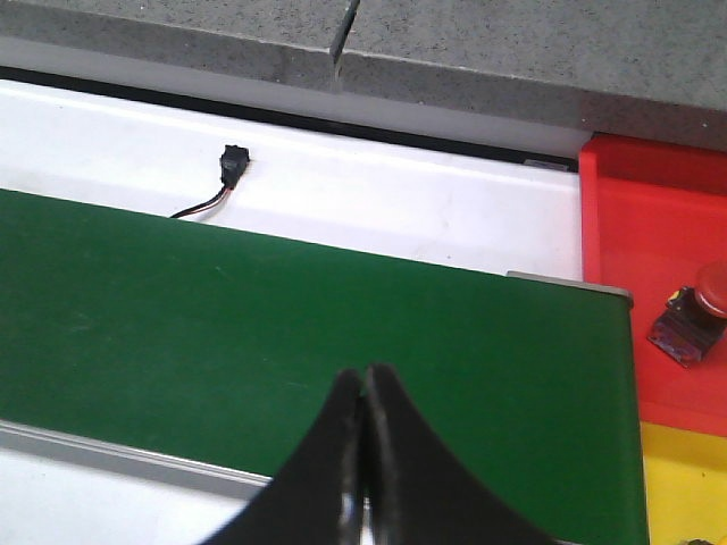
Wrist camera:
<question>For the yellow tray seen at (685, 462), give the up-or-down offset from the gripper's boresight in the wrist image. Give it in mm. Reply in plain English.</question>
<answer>Moving 176 mm down aligns it.</answer>
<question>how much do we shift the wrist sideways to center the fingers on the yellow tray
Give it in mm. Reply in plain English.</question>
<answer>Around 202 mm right.</answer>
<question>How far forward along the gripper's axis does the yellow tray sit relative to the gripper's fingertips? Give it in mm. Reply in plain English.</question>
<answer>About 194 mm, forward only.</answer>
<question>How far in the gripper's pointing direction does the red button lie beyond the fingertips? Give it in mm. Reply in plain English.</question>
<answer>Approx. 224 mm.</answer>
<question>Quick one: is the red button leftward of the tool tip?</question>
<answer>no</answer>
